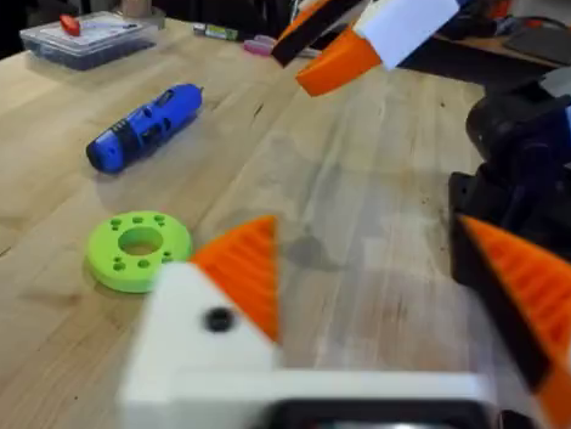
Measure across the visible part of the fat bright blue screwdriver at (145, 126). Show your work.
Physical size ≈ 4.9 cm
Endpoints: (134, 110), (158, 145)
Size in pixels = √((158 - 134)² + (145 - 110)²) = 42 px
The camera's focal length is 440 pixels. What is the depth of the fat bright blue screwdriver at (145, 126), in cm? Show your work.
Distance = focal length · physical size / size in pixels = 440 · 4.9 / 42 = 51.3 cm
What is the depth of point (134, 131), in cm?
50.5
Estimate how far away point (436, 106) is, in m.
0.755
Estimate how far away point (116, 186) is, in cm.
47.7
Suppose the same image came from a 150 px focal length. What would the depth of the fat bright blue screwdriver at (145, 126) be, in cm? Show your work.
Distance = focal length · physical size / size in pixels = 150 · 4.9 / 42 = 17.5 cm
